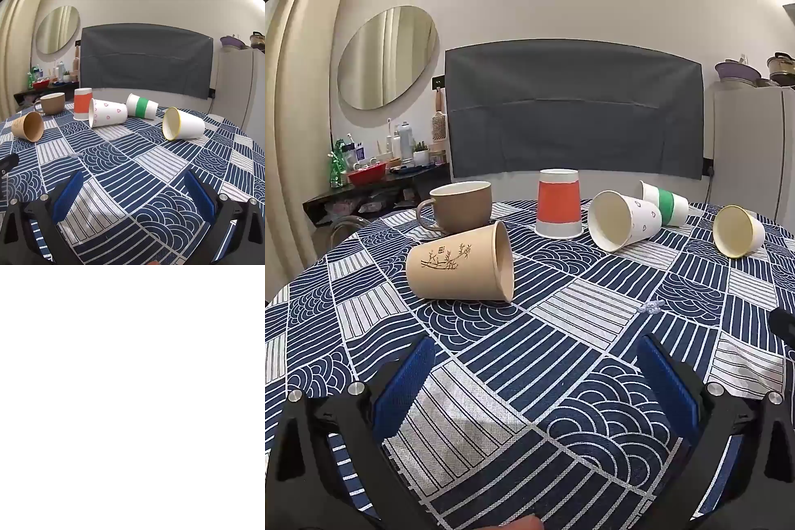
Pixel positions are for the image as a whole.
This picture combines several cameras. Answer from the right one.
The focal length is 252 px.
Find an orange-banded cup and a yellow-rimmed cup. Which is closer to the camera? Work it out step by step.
Orange-banded cup: pixel (558, 209), depth ~ 33.2 cm
Yellow-rimmed cup: pixel (736, 236), depth ~ 28.0 cm
Depths: 28.0 < 33.2
Closer to the camera: yellow-rimmed cup
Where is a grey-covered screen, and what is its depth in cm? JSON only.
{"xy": [572, 109], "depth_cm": 86.9}
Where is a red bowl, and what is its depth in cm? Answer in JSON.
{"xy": [366, 173], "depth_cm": 74.9}
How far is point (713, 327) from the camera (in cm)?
17.3
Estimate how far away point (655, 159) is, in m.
0.94
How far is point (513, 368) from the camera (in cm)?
15.6
